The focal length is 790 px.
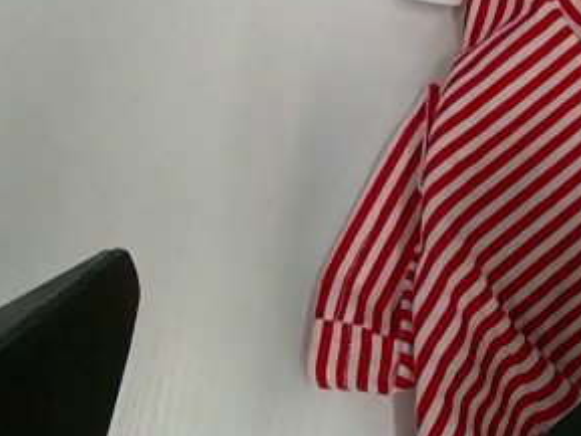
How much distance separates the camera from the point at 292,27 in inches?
15.31

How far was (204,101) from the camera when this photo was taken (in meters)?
0.382

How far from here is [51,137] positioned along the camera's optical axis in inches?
14.88

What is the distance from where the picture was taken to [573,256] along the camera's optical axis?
0.340 m

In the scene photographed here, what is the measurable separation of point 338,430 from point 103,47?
0.212m

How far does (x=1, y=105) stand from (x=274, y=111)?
127 millimetres

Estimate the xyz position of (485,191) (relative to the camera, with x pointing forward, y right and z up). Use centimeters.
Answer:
(34.6, 8.8, 1.2)

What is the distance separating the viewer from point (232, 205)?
0.374m

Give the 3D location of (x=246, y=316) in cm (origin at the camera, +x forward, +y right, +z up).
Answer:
(36.6, -1.9, -4.4)

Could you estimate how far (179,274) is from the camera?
369 mm

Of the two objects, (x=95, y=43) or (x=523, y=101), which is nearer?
(x=523, y=101)

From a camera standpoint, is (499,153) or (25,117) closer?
(499,153)

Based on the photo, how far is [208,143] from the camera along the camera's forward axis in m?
0.379

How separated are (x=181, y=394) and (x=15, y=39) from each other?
7.31 inches

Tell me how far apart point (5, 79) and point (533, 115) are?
0.248m

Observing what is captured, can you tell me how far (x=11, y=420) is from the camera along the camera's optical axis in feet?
0.339

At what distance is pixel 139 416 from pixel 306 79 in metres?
0.174

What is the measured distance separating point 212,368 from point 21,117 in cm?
14.7

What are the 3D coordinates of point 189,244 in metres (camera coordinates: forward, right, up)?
(0.371, -0.045, -0.012)

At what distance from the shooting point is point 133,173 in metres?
0.376

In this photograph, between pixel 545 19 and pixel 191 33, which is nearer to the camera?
pixel 545 19
